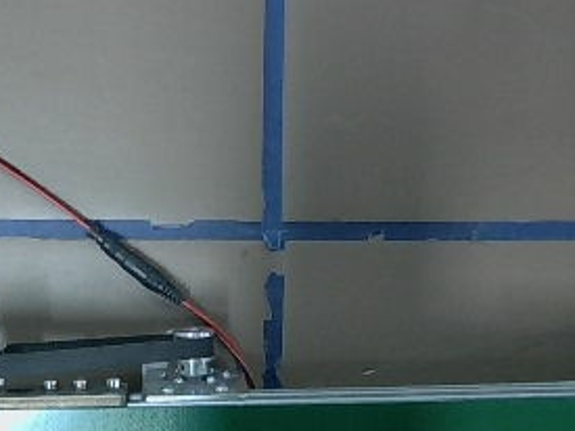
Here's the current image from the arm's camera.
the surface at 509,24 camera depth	51 cm
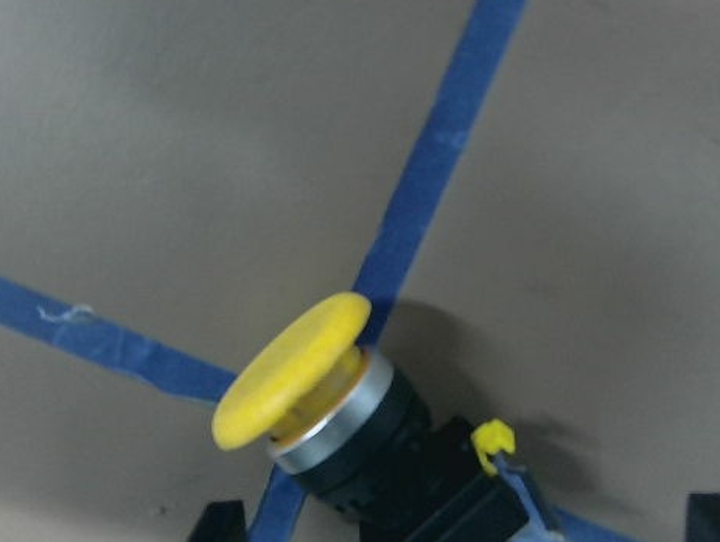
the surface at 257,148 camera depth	16 cm
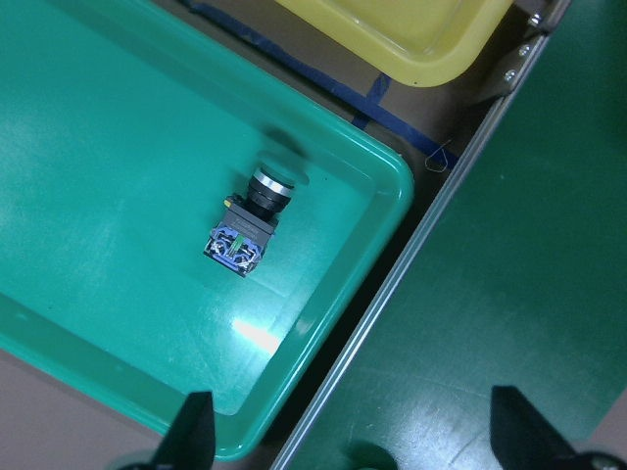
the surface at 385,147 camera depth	28 cm
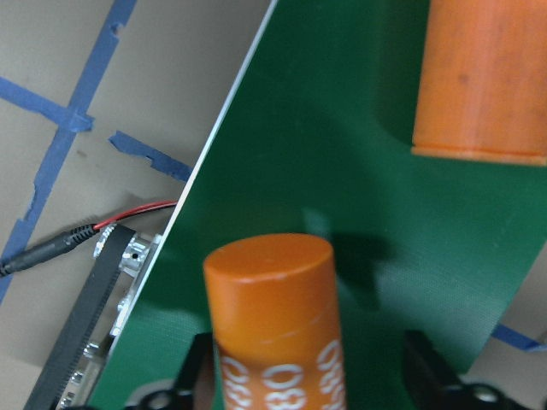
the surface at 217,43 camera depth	21 cm
